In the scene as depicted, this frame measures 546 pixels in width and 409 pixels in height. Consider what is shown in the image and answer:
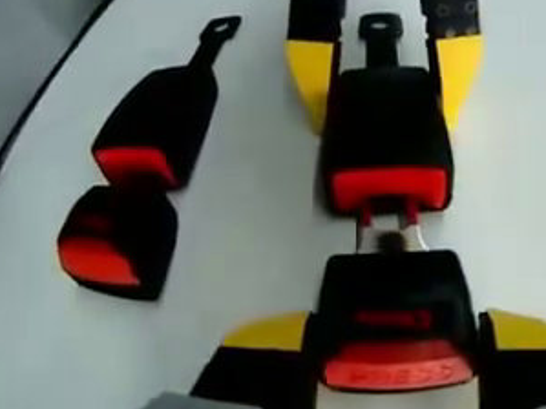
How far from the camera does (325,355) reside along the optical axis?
0.350 ft

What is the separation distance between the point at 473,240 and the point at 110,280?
14.9 centimetres

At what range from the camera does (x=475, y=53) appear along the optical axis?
136mm

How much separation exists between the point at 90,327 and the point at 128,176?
0.245ft

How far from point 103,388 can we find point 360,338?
0.388 feet

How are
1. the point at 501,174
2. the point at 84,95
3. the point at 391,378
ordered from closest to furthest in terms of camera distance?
1. the point at 391,378
2. the point at 501,174
3. the point at 84,95

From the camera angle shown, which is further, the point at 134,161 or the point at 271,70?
the point at 271,70

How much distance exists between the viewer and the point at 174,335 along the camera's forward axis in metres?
0.152

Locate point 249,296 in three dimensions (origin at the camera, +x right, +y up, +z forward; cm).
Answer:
(-1.1, -3.7, 15.3)

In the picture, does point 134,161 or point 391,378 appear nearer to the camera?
point 391,378

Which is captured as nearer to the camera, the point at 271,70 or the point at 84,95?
the point at 271,70

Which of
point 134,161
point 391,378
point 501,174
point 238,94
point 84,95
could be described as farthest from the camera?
point 84,95

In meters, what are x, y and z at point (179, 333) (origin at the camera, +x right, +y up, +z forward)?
(-0.041, -0.053, 0.152)

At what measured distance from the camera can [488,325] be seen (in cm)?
9.5

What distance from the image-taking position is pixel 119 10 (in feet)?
1.139

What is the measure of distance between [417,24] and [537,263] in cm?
17.6

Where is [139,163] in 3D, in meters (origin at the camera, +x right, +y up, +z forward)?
(-0.063, 0.017, 0.173)

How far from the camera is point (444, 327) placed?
99mm

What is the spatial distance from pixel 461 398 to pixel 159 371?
0.114m

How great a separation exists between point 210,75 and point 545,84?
0.635 feet

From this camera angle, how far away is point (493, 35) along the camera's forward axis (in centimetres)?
20.1

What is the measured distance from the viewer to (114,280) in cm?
14.8

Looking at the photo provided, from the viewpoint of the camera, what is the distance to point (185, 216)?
0.596 feet
